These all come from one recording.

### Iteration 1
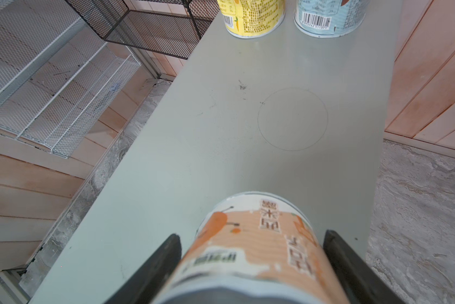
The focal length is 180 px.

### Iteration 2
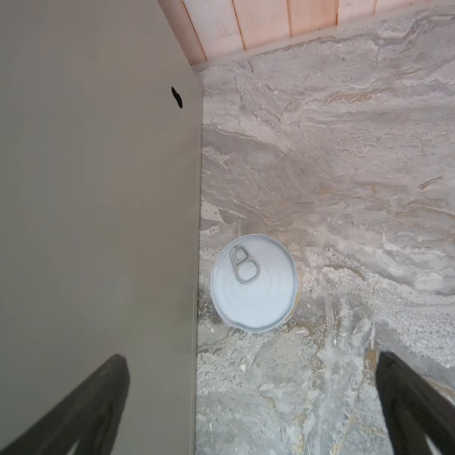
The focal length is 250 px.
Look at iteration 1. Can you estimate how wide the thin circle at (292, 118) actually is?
Around 2.4 inches.
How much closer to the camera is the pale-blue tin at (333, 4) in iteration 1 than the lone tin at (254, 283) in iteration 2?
2.0 inches.
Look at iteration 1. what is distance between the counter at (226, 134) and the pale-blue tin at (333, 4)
Around 5.8 inches.
